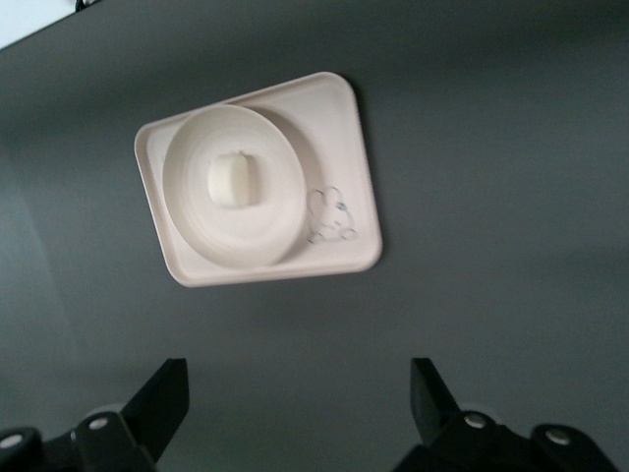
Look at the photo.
**distance the point at (48,245) and the point at (93,293)
(Unit: centimeters)**
About 10.6 cm, straight-line.

**Give the depth of the point at (198,256) relative to the camera. (Unit: centimeters)**
Close to 50.4 cm.

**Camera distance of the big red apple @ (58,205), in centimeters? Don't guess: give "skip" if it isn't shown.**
skip

**So how far away from us is the tray @ (346,162) in this picture, in centimeters? Don't guess: give "skip" if it isn't shown.**
Depth: 40.9 cm.

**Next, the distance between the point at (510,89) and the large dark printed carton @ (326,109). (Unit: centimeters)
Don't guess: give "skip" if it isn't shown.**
skip

